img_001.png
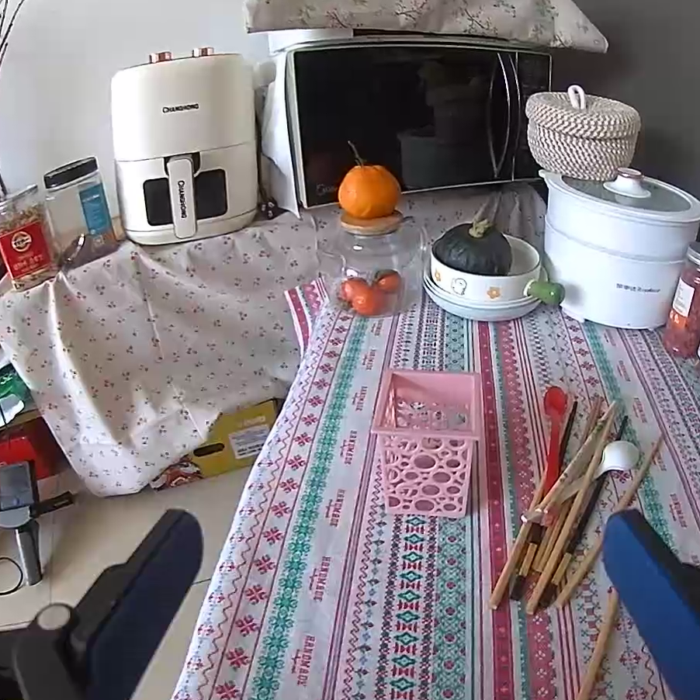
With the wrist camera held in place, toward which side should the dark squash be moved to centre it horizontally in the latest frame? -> left
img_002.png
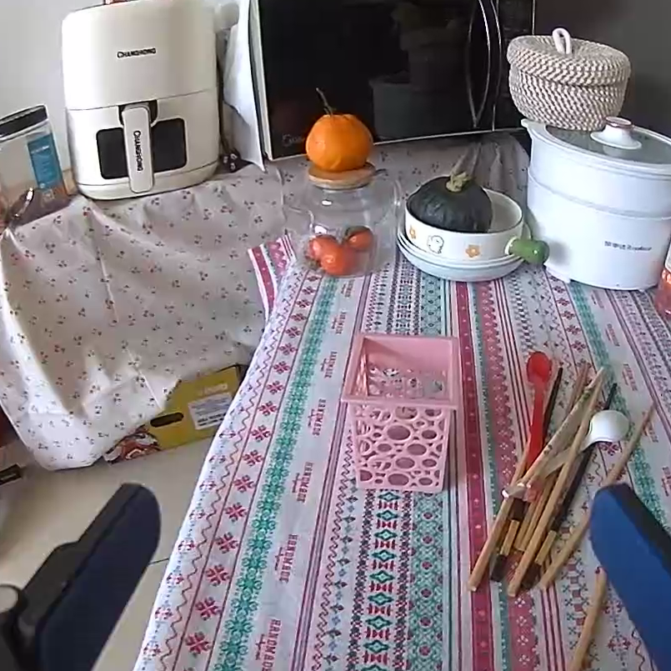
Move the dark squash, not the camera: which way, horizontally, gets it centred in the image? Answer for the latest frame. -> left
